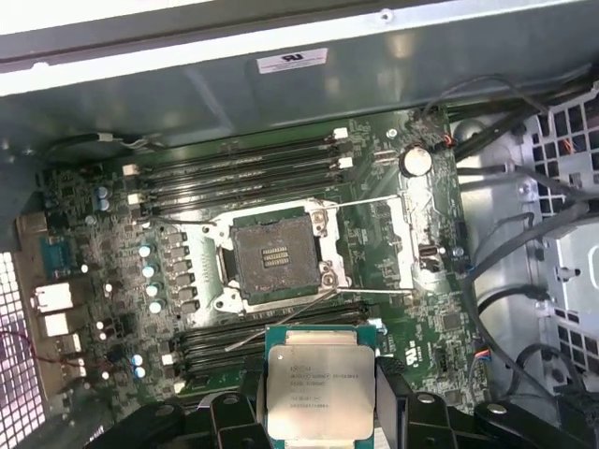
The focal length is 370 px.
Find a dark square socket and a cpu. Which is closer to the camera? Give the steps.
Dark square socket: pixel (273, 261), depth ≈ 27.2 cm
Cpu: pixel (318, 382), depth ≈ 14.3 cm
Comparison: 14.3 < 27.2
Closer: cpu
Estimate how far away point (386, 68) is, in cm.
18.9
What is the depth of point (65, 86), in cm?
12.4
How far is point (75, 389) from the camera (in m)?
0.264
